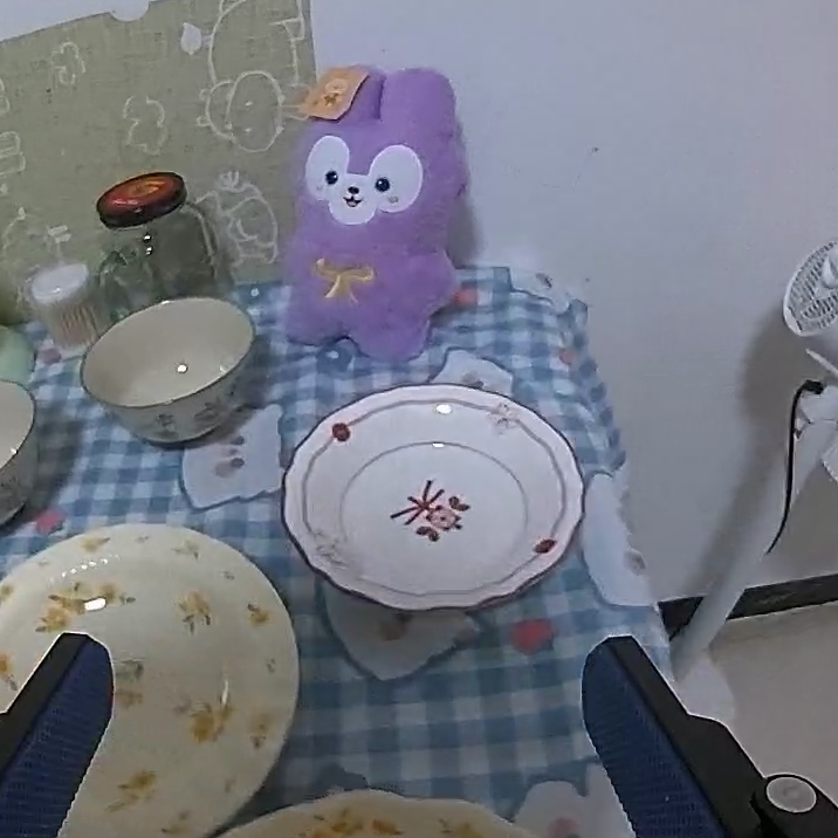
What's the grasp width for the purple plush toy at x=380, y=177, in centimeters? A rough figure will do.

12 cm

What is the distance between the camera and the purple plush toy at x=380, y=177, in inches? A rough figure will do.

19 in

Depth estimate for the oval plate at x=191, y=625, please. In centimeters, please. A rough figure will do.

39 cm

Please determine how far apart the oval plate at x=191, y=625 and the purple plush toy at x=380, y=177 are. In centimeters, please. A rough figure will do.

33 cm

